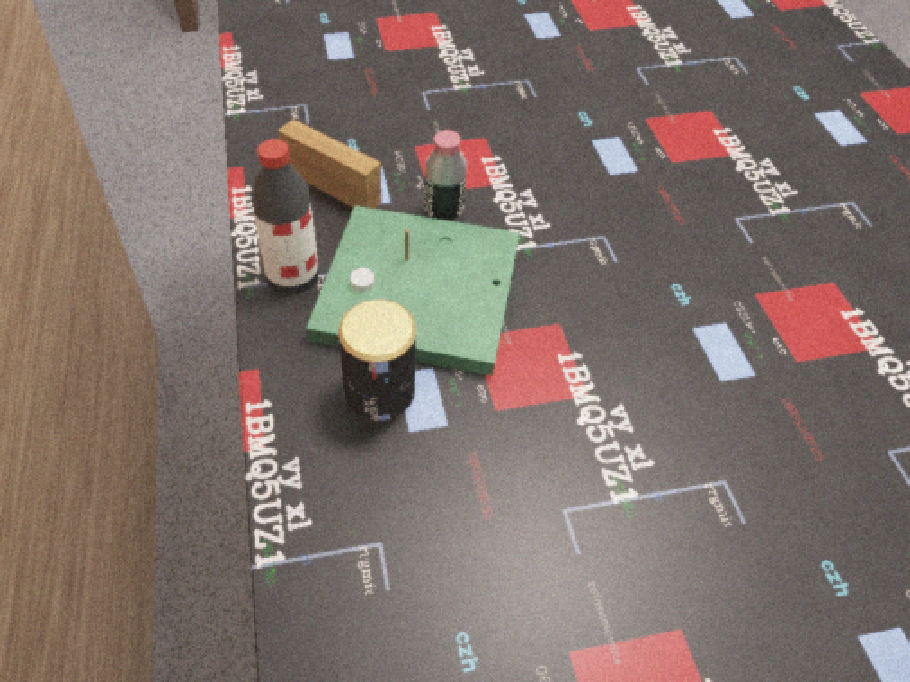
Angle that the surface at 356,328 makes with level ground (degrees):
0
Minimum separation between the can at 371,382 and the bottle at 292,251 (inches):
5.0
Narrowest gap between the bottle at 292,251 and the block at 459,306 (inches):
0.6
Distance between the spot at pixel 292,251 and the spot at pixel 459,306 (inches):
7.6
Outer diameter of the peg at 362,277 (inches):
1.1
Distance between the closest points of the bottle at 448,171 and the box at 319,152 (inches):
2.2
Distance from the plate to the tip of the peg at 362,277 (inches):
0.4
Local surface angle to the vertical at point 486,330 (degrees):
90
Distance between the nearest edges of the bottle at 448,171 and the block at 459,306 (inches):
0.3
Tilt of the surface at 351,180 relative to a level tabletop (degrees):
89
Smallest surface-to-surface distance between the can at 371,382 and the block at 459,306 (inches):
0.4
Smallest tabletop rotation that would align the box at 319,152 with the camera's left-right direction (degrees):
35
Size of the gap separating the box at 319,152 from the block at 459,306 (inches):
0.4
